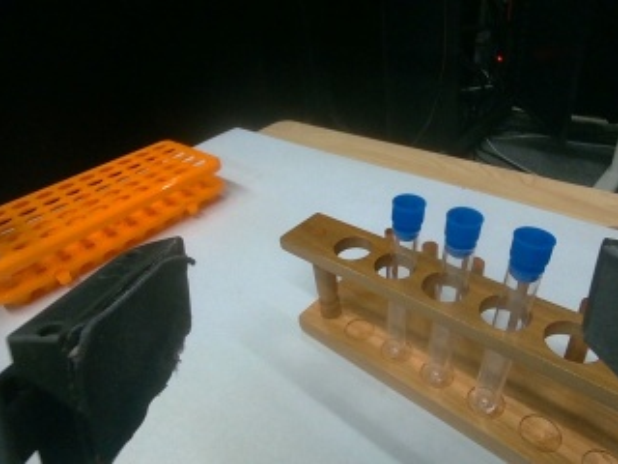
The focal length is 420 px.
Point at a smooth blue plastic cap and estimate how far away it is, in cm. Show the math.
Location: (408, 203)
Opposite edges: (409, 194), (409, 238)
Span in the image = 238 − 194 = 44 px
Real span ≈ 2.2 cm
Distance from the camera = focal length × real span ÷ span in the image = 420 × 2.2 ÷ 44 = 21.0 cm
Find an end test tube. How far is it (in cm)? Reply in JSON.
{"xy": [532, 244], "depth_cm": 16.5}
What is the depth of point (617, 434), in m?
0.21
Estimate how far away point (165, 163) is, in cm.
47.4
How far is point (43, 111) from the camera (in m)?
0.89
